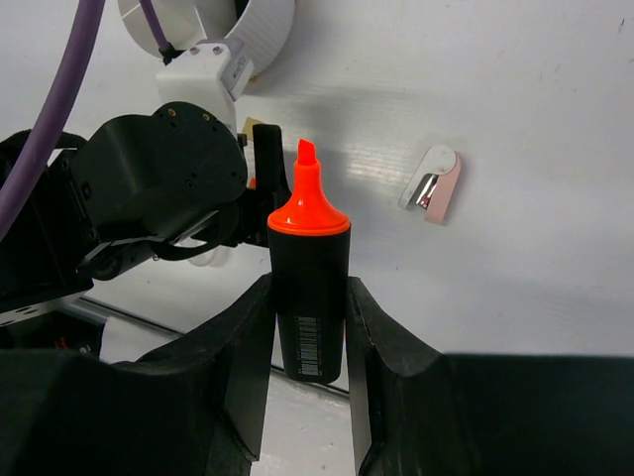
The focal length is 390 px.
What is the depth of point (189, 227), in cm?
21.3
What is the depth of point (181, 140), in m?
0.180
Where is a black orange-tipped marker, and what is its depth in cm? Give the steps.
Position in the image: (309, 232)
Edges: (271, 261), (348, 261)
Span in the image = 348 − 271 = 77 px
True span ≈ 2.6 cm
Depth = focal length × true span ÷ span in the image = 390 × 2.6 ÷ 77 = 13.2 cm
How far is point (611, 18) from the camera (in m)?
0.307
